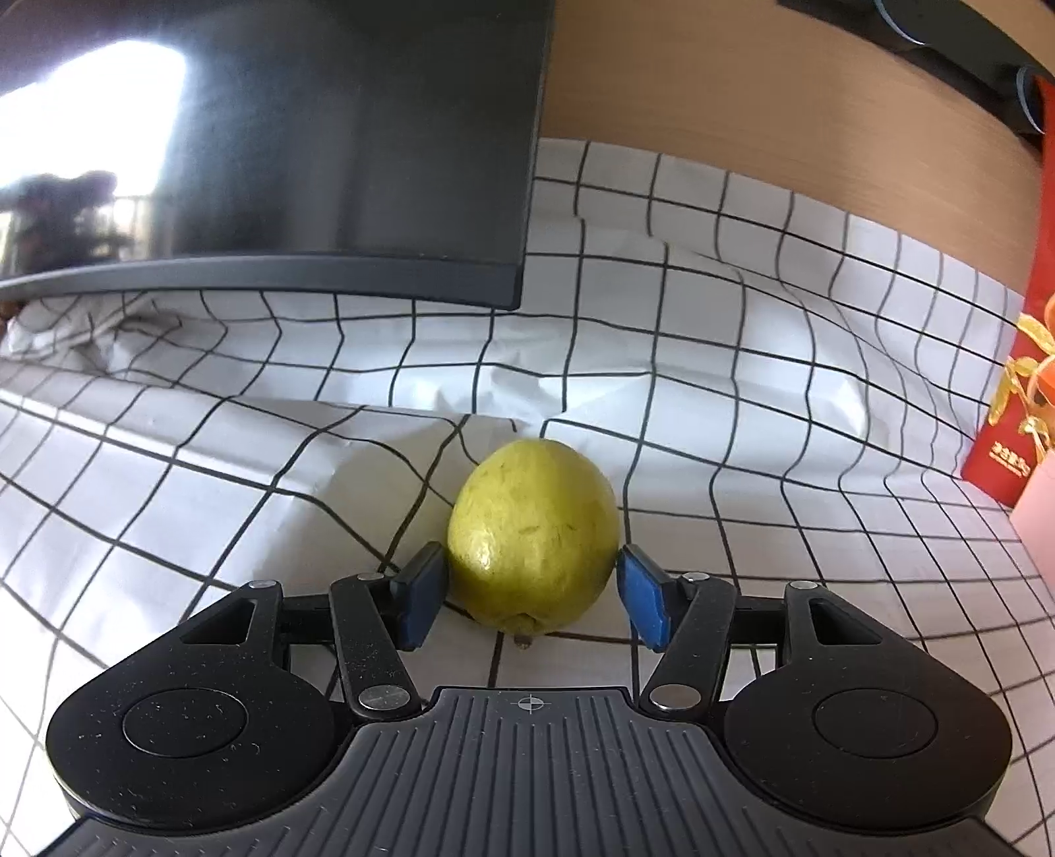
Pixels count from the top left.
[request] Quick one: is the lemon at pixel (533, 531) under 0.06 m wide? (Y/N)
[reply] Y
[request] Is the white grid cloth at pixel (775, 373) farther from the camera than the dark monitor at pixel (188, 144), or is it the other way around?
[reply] the white grid cloth
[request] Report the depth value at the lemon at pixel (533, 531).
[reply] 13.1 cm
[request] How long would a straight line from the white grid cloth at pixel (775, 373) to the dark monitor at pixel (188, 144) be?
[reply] 32.9 cm
